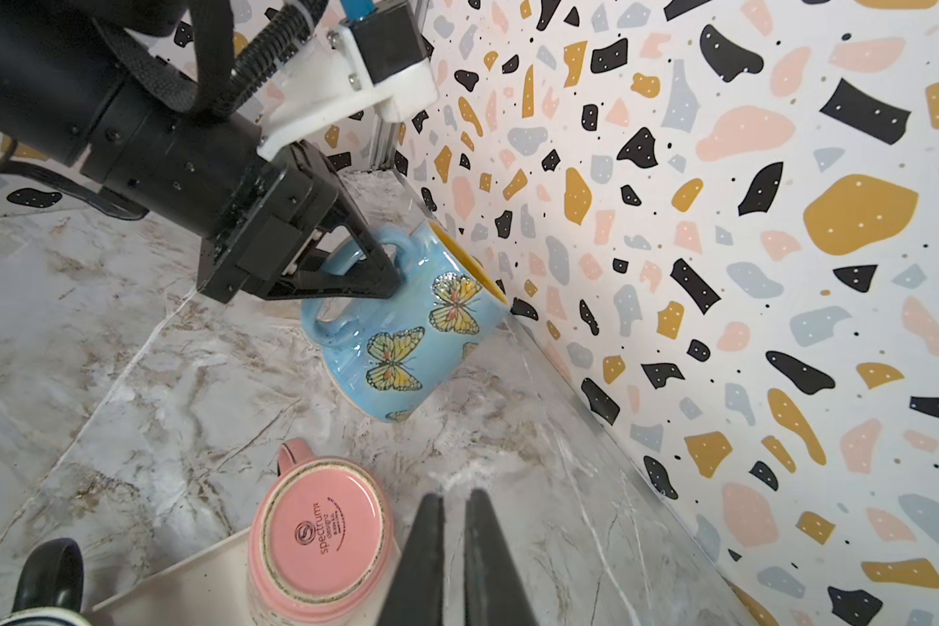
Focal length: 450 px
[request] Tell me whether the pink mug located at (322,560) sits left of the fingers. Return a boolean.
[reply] True
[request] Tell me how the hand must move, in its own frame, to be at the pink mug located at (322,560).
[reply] Left 0.077 m, then down 0.180 m, then forward 0.100 m
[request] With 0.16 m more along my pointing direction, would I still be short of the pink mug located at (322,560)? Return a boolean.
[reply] False
